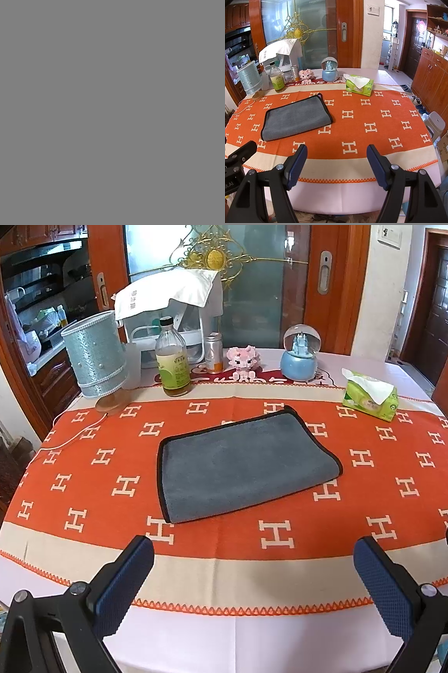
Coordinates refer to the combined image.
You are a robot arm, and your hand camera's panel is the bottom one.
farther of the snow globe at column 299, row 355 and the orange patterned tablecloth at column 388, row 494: the snow globe
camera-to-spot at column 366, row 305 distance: 61 centimeters
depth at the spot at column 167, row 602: 26 centimeters
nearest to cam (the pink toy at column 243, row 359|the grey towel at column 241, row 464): the grey towel
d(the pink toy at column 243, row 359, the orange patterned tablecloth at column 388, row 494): 47 centimeters
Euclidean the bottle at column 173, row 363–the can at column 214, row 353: 15 centimeters
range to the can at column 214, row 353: 62 centimeters
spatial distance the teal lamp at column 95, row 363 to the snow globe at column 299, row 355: 49 centimeters
